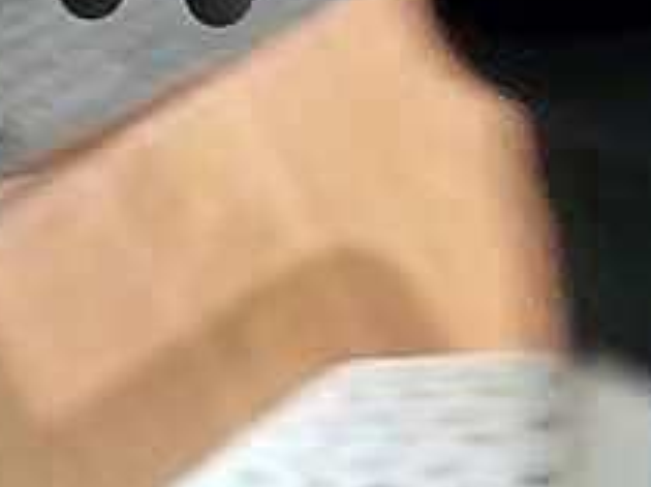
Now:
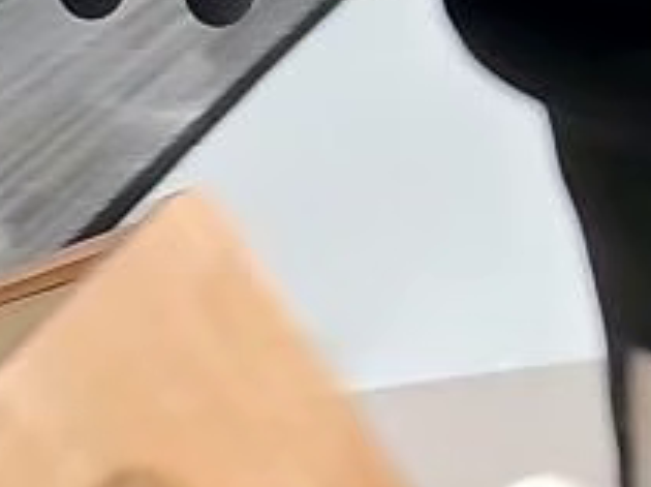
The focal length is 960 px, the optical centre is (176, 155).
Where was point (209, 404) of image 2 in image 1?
[443, 221]
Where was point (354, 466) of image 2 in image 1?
hidden
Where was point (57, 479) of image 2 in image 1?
[243, 261]
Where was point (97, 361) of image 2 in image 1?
[307, 135]
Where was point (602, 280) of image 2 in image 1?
on the gripper
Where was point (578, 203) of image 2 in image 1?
on the gripper
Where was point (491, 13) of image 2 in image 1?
on the gripper
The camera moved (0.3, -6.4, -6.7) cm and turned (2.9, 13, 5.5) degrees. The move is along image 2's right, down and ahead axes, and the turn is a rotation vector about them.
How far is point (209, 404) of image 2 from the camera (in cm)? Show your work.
Match in image 1: (443, 221)
Lens distortion: small
With the camera's turn undone = (443, 221) rotated by (-2.9, -13, -5.5) degrees = (227, 252)
Shift in y = 252 - 404 = -152 px
Pixels from centre = 252 - 155 = 97 px
Depth = (focal length * move down - pixels from centre * move ahead) / shift = (960 * (-6.4) - 97 * (-6.7)) / (-152) = (-6144 - (-649.9)) / (-152) = -5494.1 / (-152) = 36.1 cm
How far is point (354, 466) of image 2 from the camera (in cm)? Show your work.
Match in image 1: hidden, so can't triangulate
Depth: about 40.2 cm
